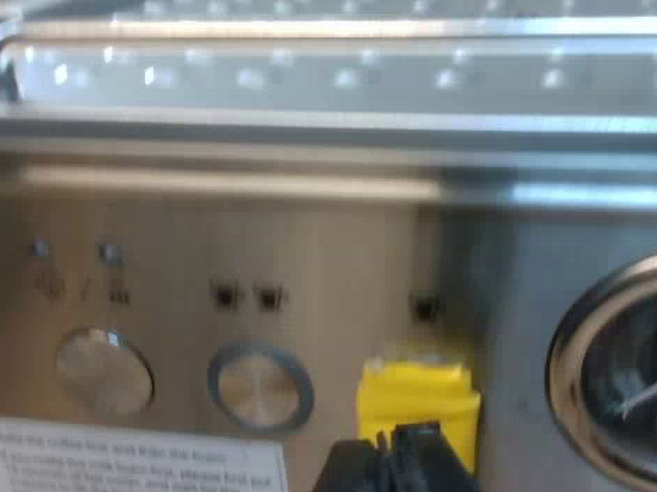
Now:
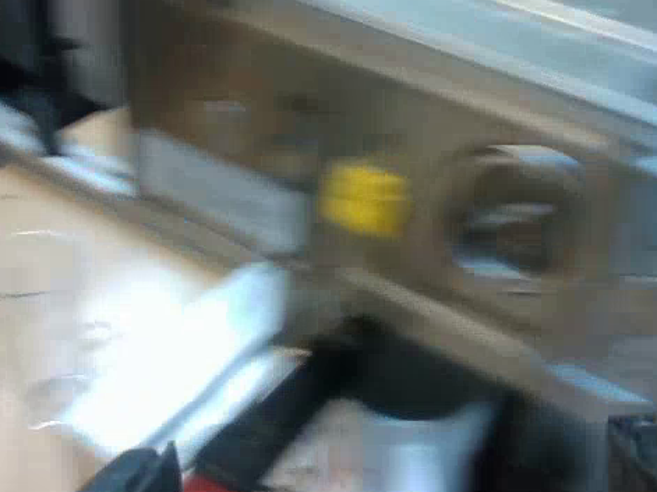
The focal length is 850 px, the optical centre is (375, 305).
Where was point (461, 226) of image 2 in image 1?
[613, 408]
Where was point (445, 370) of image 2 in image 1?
out of view
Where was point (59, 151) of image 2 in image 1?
out of view
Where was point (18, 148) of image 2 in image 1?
out of view
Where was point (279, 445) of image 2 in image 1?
out of view
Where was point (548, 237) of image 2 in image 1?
out of view
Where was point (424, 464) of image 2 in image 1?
out of view
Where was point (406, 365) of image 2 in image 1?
out of view
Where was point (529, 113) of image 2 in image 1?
out of view
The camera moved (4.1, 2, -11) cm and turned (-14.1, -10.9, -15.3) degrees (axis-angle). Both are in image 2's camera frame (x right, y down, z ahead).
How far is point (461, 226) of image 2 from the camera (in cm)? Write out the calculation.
Match in image 1: (613, 408)
Lens distortion: small
Corrected for the turn = (613, 408) rotated by (14.1, 10.9, 15.3) degrees = (785, 285)
Parallax in x = 785 − 461 = 324 px
Pixels from centre = 785 − 375 = 410 px
Depth = (focal length × move right − pixels from centre × move ahead) ÷ parallax = (850 × 4.1 − 410 × (-11)) ÷ 324 = (3485 − (-4510)) ÷ 324 = 7995 ÷ 324 = 24.7 cm
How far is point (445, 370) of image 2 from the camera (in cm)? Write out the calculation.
Match in image 1: out of view, so can't triangulate
Depth ≈ 37.1 cm
